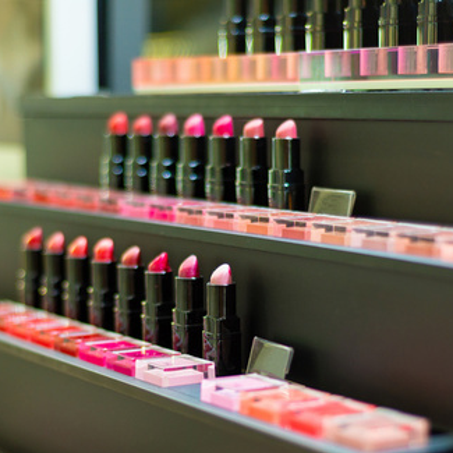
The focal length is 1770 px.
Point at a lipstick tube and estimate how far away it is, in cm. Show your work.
Position in the image: (222, 326)
Edges: (219, 268), (225, 375)
Apparent size = √((225 - 219)² + (375 - 268)²) = 107 px
Actual size ≈ 7.7 cm
Depth = focal length × actual size / apparent size = 1770 × 7.7 / 107 = 127.4 cm
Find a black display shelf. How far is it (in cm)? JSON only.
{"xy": [314, 303], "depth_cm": 121.3}
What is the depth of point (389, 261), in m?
1.132
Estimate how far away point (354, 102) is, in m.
1.249
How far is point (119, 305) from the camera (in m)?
1.381
